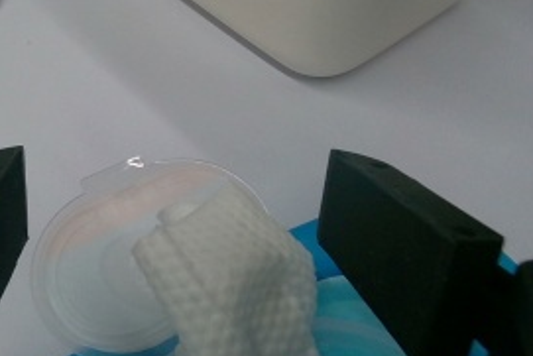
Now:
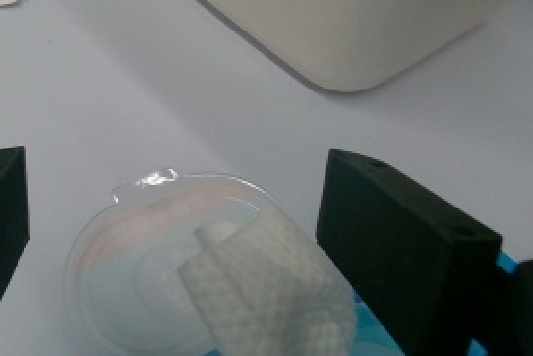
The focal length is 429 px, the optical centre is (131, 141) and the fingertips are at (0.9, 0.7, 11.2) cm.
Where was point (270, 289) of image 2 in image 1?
[222, 264]
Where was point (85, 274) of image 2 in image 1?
[53, 261]
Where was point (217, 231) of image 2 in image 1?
[177, 211]
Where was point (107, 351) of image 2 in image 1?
[74, 338]
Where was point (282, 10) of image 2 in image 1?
[256, 0]
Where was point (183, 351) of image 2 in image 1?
[151, 334]
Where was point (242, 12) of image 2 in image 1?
[219, 5]
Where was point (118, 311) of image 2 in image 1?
[86, 298]
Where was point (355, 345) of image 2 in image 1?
[316, 319]
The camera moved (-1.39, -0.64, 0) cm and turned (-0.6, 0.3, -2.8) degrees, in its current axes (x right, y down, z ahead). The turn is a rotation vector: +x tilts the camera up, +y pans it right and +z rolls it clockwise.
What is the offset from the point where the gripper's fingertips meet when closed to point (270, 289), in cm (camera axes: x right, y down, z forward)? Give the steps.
Match in image 1: (222, 264)
Lens distortion: small
Corrected for the turn = (222, 264) rotated by (0.6, -0.3, 2.8) degrees = (213, 263)
Shift in x = 213 - 270 = -57 px
Pixels from centre = 213 - 131 = 82 px
Depth = (focal length · move right - pixels from centre · move ahead) / shift = (429 · (-1.39) - 82 · 0) / (-57) = (-596.31 - 0) / (-57) = -596.31 / (-57) = 10.5 cm
Right of the camera = (x - centre x) · depth / focal length = (270 - 131) · 10.5 / 429 = 3.4 cm
Down from the camera = (y - centre y) · depth / focal length = (289 - 141) · 10.5 / 429 = 3.6 cm
From the fingertips = (right, down, depth) - fingertips = (3.4, 3.6, 10.5) - (0.9, 0.7, 11.2) = (2.5, 2.9, -0.7) cm
Between the fingers? no
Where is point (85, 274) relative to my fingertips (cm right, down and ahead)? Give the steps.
Match in image 1: (53, 261)
Lens distortion: small
Corrected for the turn = (53, 261) rotated by (0.6, -0.3, 2.8) degrees = (45, 252)
Shift in x = 45 - 85 = -40 px
Pixels from centre = 45 - 131 = -86 px
Depth = (focal length · move right - pixels from centre · move ahead) / shift = (429 · (-1.39) - (-86) · 0) / (-40) = (-596.31 - 0) / (-40) = -596.31 / (-40) = 14.9 cm
Right of the camera = (x - centre x) · depth / focal length = (85 - 131) · 14.9 / 429 = -1.6 cm
Down from the camera = (y - centre y) · depth / focal length = (274 - 141) · 14.9 / 429 = 4.6 cm
From the fingertips = (right, down, depth) - fingertips = (-1.6, 4.6, 14.9) - (0.9, 0.7, 11.2) = (-2.5, 3.9, 3.7) cm
Between the fingers? no
